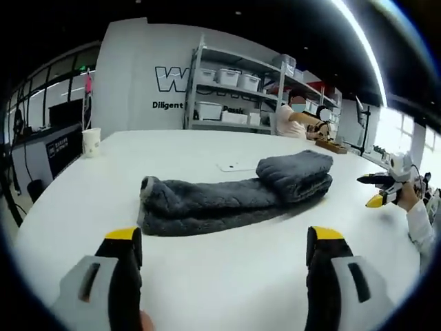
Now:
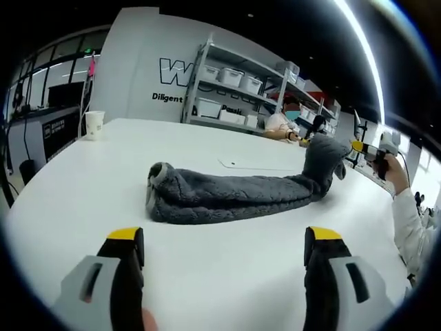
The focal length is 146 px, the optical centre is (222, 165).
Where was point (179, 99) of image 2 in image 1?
[179, 105]
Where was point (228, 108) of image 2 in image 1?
[229, 109]
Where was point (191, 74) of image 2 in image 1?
[188, 79]
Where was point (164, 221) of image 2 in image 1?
[154, 234]
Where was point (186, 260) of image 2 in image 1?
[174, 272]
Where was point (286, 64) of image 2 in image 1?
[282, 57]
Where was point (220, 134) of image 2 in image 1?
[221, 137]
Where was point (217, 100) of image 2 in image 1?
[217, 101]
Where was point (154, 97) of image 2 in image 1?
[154, 106]
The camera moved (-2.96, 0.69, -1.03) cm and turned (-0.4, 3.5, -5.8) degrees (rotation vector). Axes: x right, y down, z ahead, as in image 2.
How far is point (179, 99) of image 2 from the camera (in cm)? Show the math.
In image 1: (179, 105)
Lens distortion: too large to triangulate
Depth ≈ 226.9 cm
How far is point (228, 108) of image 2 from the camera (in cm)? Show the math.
In image 1: (229, 109)
Lens distortion: small
With the camera's turn undone = (229, 109) rotated by (0.4, -3.5, 5.8) degrees = (226, 109)
Parallax in x = 226 - 228 = -2 px, too small to triangulate
Depth ≈ 271.7 cm
